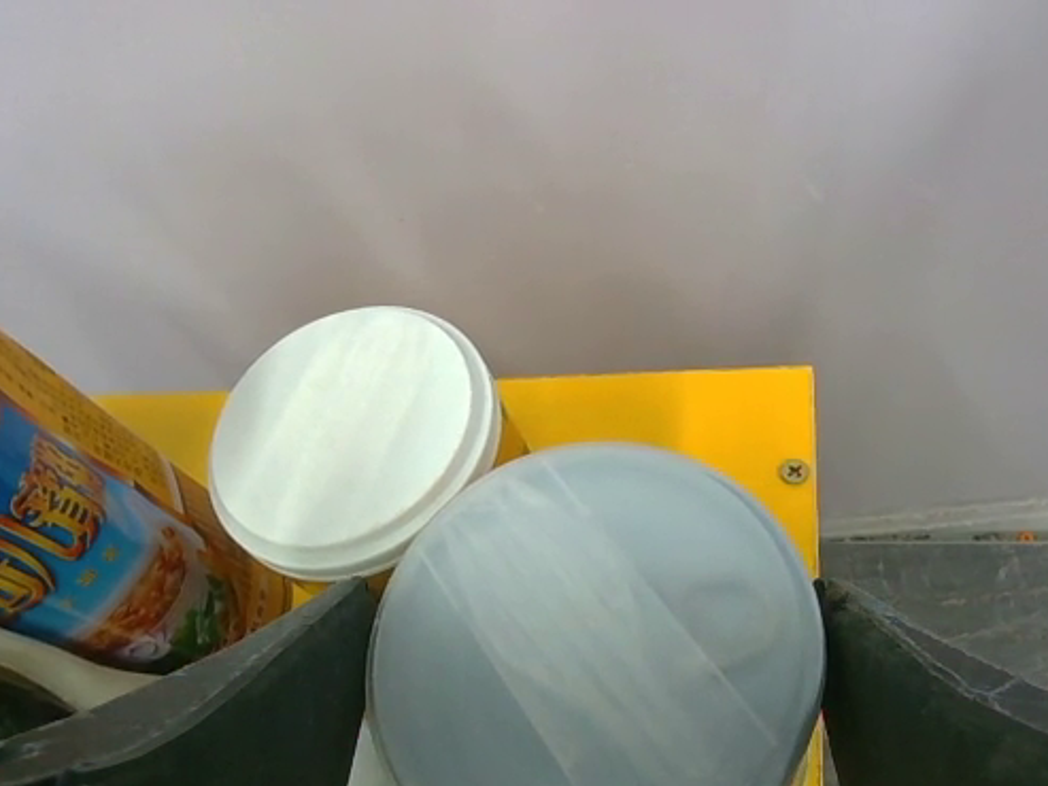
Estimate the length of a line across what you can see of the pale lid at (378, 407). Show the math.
True size ≈ 6.5 cm
Edge pixels: (243, 546), (455, 329)
Size in the image = sqrt((455 - 243)^2 + (546 - 329)^2) = 303 px
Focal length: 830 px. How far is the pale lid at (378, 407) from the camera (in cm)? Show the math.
Distance from the camera = focal length * true size / size in the image = 830 * 6.5 / 303 = 17.8 cm
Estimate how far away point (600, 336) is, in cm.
41.4
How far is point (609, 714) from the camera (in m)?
0.123
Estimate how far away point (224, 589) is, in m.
0.214
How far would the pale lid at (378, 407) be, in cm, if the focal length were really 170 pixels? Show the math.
Distance from the camera = focal length * true size / size in the image = 170 * 6.5 / 303 = 3.6 cm
